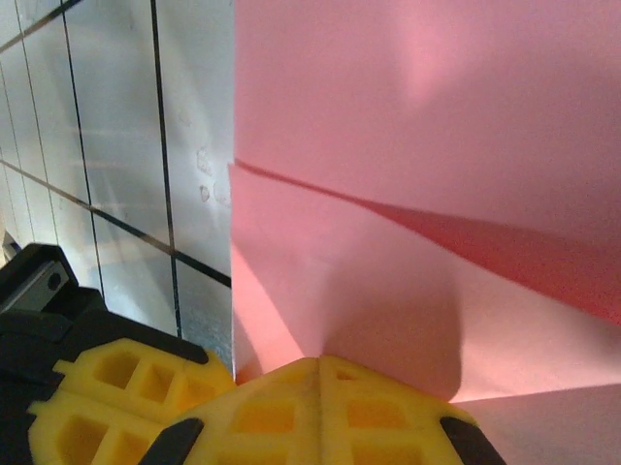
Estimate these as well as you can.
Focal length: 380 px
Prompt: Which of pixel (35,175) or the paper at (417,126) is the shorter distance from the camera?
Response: the paper at (417,126)

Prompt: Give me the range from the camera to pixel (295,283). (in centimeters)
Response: 9.6 cm

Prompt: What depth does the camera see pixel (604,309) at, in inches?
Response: 2.0 in

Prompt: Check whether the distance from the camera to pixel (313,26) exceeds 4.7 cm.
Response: yes

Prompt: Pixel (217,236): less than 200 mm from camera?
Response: yes

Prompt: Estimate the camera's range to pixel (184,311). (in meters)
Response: 0.150 m

